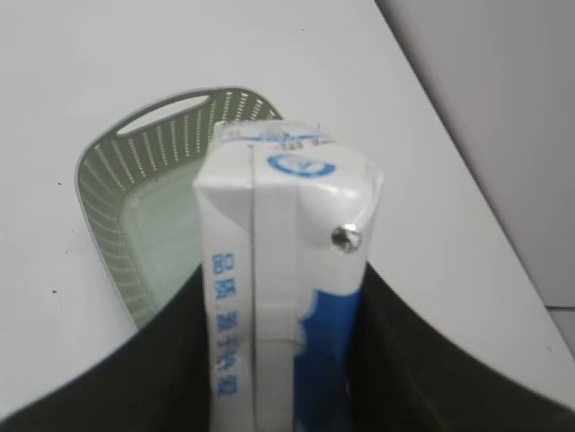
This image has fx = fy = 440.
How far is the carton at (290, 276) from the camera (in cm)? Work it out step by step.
True size ≈ 3.2 cm
Edge pixels: (204, 276), (363, 276)
Apparent size = 363 - 204 = 159 px
Distance = focal length · true size / apparent size = 440 · 3.2 / 159 = 8.9 cm
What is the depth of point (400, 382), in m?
0.069
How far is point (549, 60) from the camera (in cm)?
34.6
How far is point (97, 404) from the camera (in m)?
0.060
